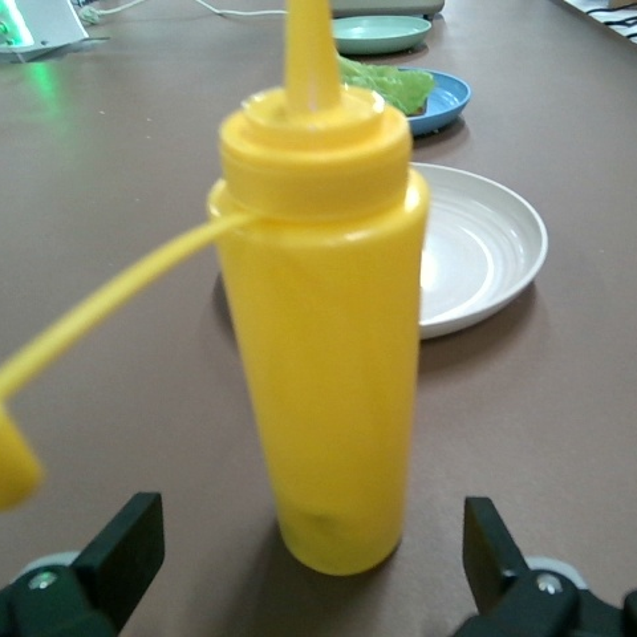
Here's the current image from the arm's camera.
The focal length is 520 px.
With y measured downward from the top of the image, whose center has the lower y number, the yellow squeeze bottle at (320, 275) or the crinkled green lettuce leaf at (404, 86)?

The crinkled green lettuce leaf.

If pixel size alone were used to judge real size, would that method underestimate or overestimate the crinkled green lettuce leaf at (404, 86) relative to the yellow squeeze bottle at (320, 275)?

Underestimate.

